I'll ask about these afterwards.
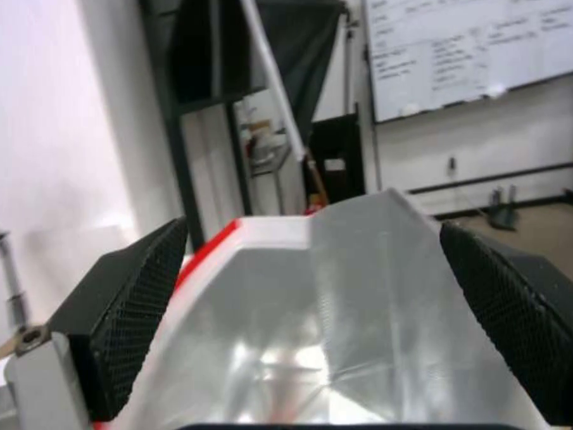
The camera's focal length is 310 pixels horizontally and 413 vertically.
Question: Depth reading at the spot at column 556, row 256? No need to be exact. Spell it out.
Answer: One hundred ninety-four centimetres

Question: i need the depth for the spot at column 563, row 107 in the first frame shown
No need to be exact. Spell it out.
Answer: Two hundred thirty-one centimetres

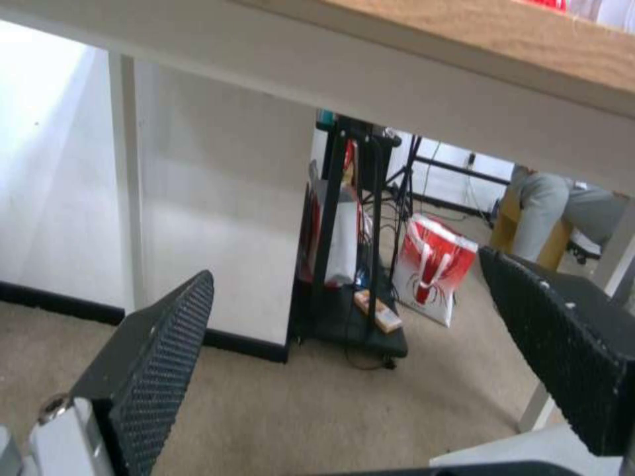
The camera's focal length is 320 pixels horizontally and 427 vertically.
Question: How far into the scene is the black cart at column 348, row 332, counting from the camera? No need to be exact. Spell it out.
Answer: One hundred nine centimetres

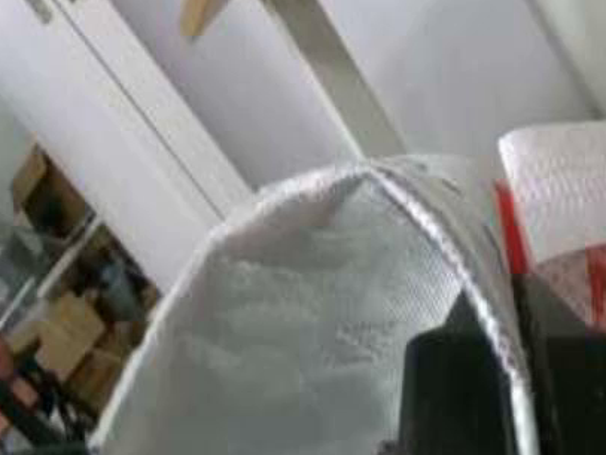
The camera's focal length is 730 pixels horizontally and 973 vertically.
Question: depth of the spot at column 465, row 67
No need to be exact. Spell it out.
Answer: One hundred thirty-eight centimetres

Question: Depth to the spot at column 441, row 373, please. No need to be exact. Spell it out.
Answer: Eleven centimetres

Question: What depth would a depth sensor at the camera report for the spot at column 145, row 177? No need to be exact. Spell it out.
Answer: One hundred fifteen centimetres

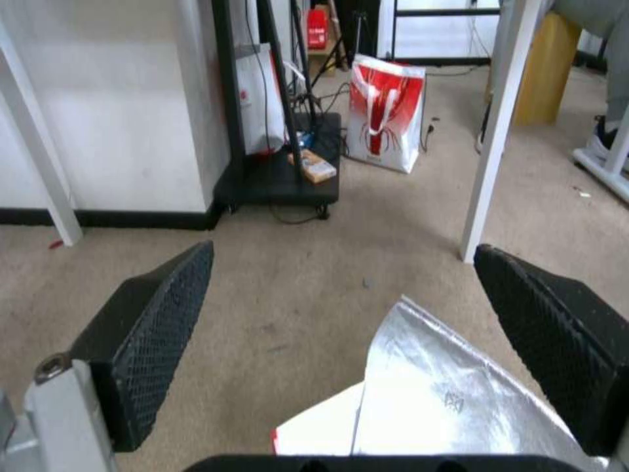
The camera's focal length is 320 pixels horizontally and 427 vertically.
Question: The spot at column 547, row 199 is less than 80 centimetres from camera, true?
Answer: No

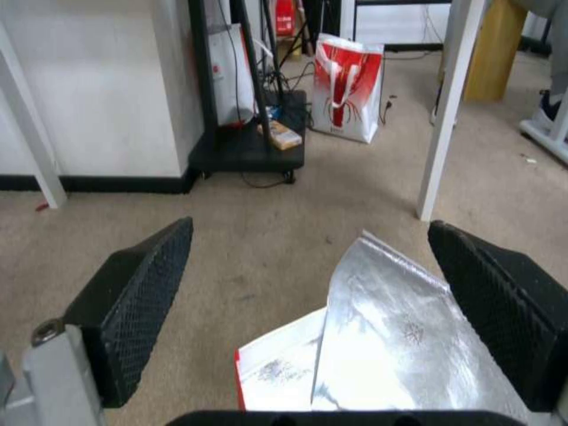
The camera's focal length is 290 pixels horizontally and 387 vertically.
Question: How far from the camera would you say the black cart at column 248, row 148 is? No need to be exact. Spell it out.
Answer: One hundred six centimetres

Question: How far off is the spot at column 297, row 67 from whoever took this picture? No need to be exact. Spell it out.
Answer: Two hundred twelve centimetres

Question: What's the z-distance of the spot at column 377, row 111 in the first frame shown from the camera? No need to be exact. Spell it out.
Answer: Two hundred twenty-six centimetres

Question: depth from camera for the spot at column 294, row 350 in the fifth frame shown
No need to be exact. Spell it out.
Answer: Twenty-five centimetres

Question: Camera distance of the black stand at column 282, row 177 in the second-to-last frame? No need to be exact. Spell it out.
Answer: One hundred nine centimetres

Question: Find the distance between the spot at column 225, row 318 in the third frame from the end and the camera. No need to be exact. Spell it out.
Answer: Sixteen centimetres

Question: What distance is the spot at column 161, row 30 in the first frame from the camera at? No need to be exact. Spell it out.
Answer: Seventy-six centimetres

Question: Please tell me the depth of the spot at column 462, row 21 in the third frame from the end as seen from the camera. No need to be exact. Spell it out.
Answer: One hundred thirty-seven centimetres

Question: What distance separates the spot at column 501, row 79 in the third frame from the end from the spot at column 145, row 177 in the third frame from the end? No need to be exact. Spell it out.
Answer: Sixty-nine centimetres

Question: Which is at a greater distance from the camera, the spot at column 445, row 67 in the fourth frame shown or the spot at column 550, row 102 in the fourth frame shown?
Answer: The spot at column 445, row 67 in the fourth frame shown

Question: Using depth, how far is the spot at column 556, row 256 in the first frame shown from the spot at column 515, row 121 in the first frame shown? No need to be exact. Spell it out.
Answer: Eighty-eight centimetres

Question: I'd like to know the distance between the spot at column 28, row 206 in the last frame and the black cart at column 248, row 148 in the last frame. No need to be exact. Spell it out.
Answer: Seventy-seven centimetres

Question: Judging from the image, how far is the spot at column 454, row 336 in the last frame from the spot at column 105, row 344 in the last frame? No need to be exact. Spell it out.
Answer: Thirty-one centimetres

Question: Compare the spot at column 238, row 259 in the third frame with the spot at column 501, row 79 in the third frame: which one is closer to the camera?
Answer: The spot at column 238, row 259 in the third frame

